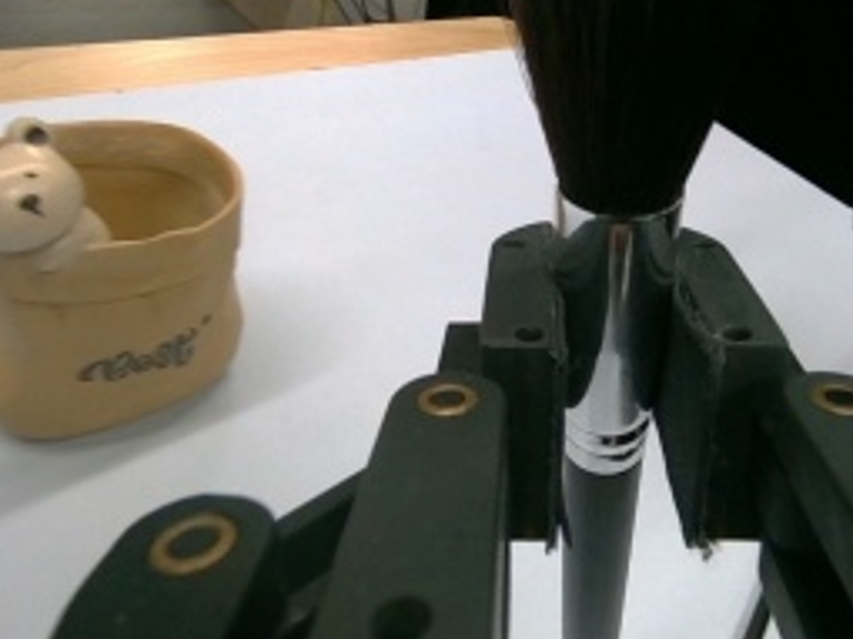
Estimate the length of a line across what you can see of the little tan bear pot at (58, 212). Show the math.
Actual span: about 9.7 cm
Edges: (54, 124), (137, 417)
Span in the image = sqrt((137 - 54)^2 + (417 - 124)^2) = 305 px
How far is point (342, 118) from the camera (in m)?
0.43
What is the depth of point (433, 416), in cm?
6.7
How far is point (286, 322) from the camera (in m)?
0.29
